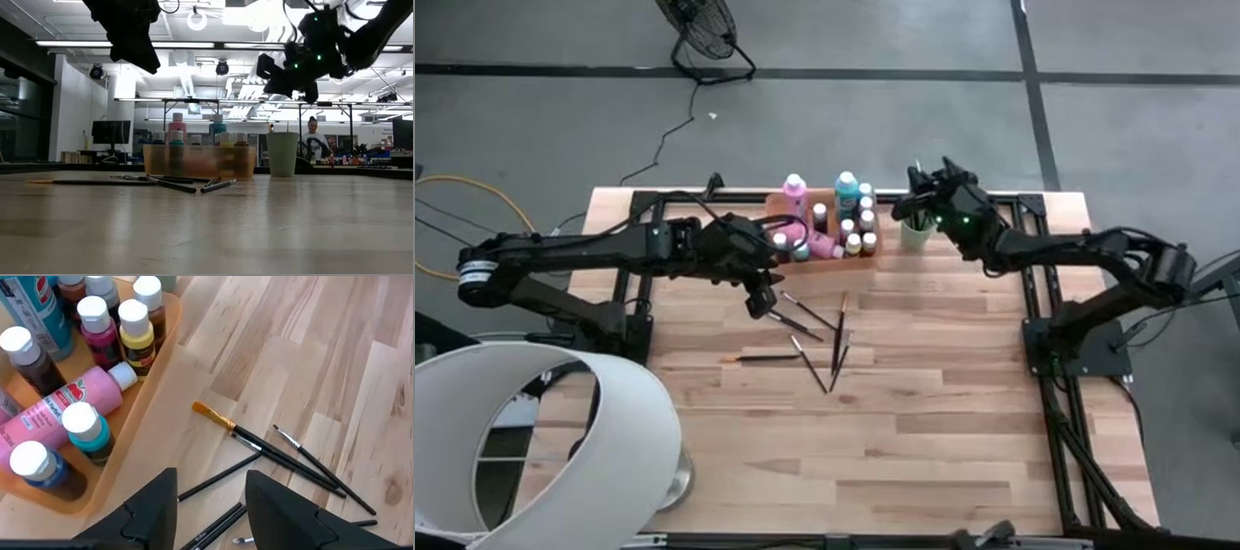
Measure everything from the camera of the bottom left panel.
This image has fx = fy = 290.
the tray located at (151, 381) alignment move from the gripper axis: left by 2in; up by 0in
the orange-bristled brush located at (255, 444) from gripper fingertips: 9in
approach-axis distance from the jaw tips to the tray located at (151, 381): 8in
